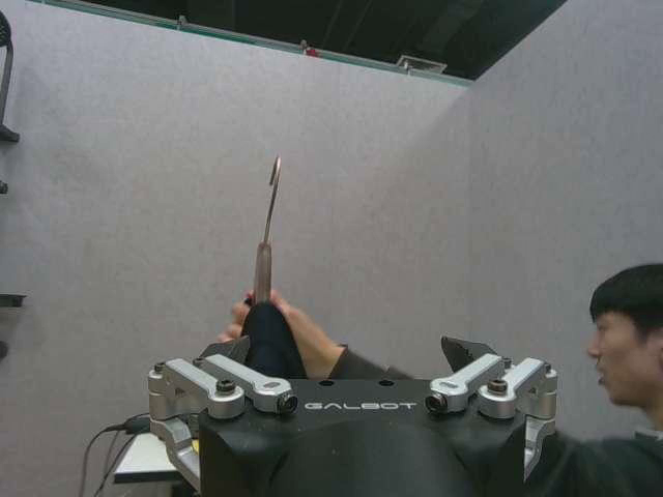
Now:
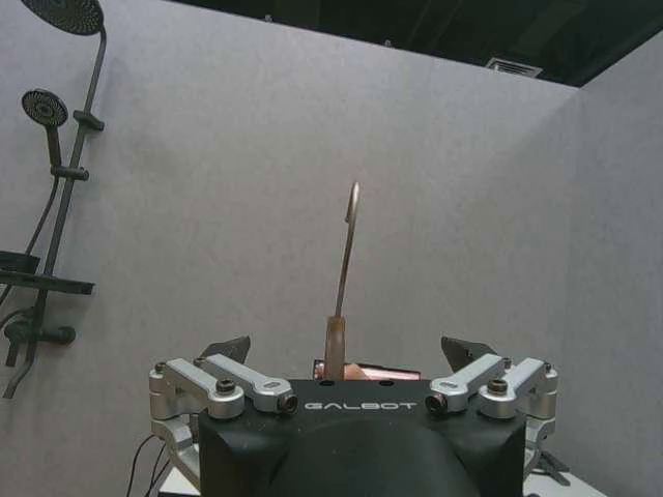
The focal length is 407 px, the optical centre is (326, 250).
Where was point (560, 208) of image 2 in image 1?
[459, 193]
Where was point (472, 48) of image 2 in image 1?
[385, 45]
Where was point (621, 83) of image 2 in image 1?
[497, 84]
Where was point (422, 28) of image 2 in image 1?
[336, 27]
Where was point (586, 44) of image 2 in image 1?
[484, 42]
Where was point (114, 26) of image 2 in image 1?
[20, 35]
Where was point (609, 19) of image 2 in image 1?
[500, 20]
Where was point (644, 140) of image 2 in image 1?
[516, 132]
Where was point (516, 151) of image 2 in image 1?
[419, 145]
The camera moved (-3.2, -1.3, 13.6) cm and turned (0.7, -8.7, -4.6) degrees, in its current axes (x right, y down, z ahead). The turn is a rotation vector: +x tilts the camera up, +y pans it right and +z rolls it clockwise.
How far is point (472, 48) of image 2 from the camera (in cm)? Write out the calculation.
Match in image 1: (385, 45)
Lens distortion: small
With the camera's turn undone = (385, 45) rotated by (-0.7, 8.7, 4.6) degrees = (466, 52)
Disparity in x = 466 - 472 = -6 px, too small to triangulate
Estimated depth ≈ 441.6 cm
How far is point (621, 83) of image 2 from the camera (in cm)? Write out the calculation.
Match in image 1: (497, 84)
Lens distortion: small
With the camera's turn undone = (497, 84) rotated by (-0.7, 8.7, 4.6) degrees = (588, 94)
Disparity in x = 588 - 621 = -33 px
Pixels from centre = 588 - 326 = 262 px
Depth = (focal length * move right - pixels from centre * move ahead) / disparity = (407 * (-3.2) - 262 * 13.6) / (-33) = (-1302.4 - 3563.2) / (-33) = -4865.6 / (-33) = 147.4 cm
